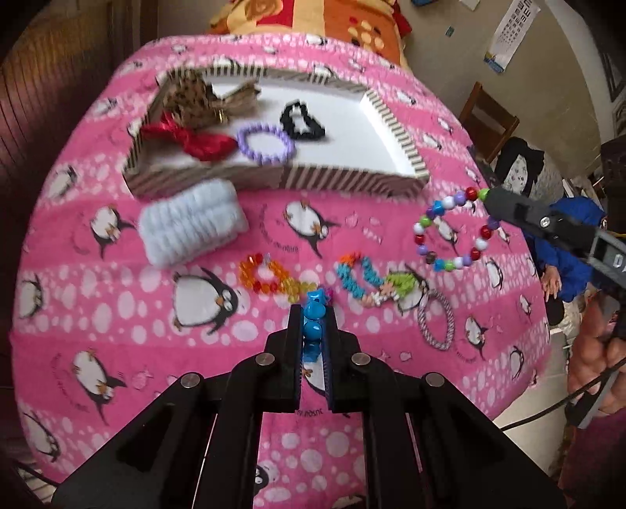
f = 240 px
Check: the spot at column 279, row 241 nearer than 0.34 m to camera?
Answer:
Yep.
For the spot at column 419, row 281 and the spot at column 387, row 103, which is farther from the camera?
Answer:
I think the spot at column 387, row 103.
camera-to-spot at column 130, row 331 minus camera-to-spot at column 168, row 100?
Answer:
Just about -0.036 m.
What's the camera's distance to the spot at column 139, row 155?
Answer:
I'd say 0.179 m.
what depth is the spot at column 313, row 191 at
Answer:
Looks like 0.241 m.
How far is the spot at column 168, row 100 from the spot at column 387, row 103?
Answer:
roughly 0.403 m
